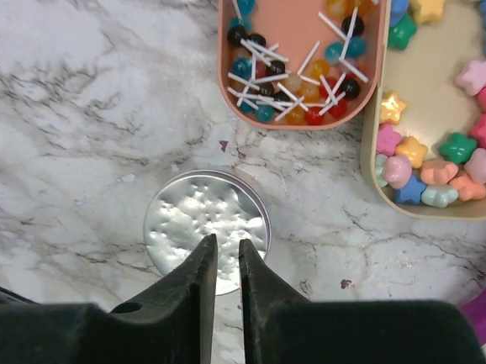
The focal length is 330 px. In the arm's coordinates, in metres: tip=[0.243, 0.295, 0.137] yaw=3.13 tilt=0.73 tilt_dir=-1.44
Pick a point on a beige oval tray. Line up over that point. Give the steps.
Beige oval tray: pixel (419, 73)
Spot straight below the gripper: (244, 221)
Offset right in the picture ≈ 0.121 m
Offset up in the picture ≈ 0.096 m
Picture right, in the arm's axes = (cos(yaw), sin(yaw)) = (cos(3.13), sin(3.13)) = (-1.000, 0.012)
Picture up, in the arm's axes = (-sin(yaw), cos(yaw)) = (-0.012, -1.000)
Move = offset right × picture right + offset up × picture up = 0.121 × (-1.000, 0.012) + 0.096 × (-0.012, -1.000) = (-0.122, -0.095) m
New position = tip + move = (0.243, 0.295) + (-0.122, -0.095) = (0.121, 0.200) m
Distance to move = √((-0.122)² + (-0.095)²) = 0.155 m
Lined up before moving (within 0.02 m)? 0.155 ≥ 0.02, so no
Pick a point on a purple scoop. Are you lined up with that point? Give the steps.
Purple scoop: pixel (485, 311)
Spot straight below the gripper: (244, 221)
Offset right in the picture ≈ 0.168 m
Offset up in the picture ≈ -0.073 m
Picture right, in the arm's axes = (cos(yaw), sin(yaw)) = (cos(3.13), sin(3.13)) = (-1.000, 0.012)
Picture up, in the arm's axes = (-sin(yaw), cos(yaw)) = (-0.012, -1.000)
Move = offset right × picture right + offset up × picture up = 0.168 × (-1.000, 0.012) + (-0.073) × (-0.012, -1.000) = (-0.167, 0.075) m
New position = tip + move = (0.243, 0.295) + (-0.167, 0.075) = (0.076, 0.370) m
Distance to move = √((-0.167)² + 0.075²) = 0.183 m
Lined up (within 0.02 m)? 0.183 ≥ 0.02, so no
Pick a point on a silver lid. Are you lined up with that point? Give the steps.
Silver lid: pixel (201, 203)
Spot straight below the gripper: (244, 221)
Offset right in the picture ≈ -0.027 m
Offset up in the picture ≈ 0.012 m
Picture right, in the arm's axes = (cos(yaw), sin(yaw)) = (cos(3.13), sin(3.13)) = (-1.000, 0.012)
Picture up, in the arm's axes = (-sin(yaw), cos(yaw)) = (-0.012, -1.000)
Move = offset right × picture right + offset up × picture up = -0.027 × (-1.000, 0.012) + 0.012 × (-0.012, -1.000) = (0.027, -0.012) m
New position = tip + move = (0.243, 0.295) + (0.027, -0.012) = (0.270, 0.283) m
Distance to move = √(0.027² + (-0.012)²) = 0.030 m
Lined up (within 0.02 m)? 0.030 ≥ 0.02, so no
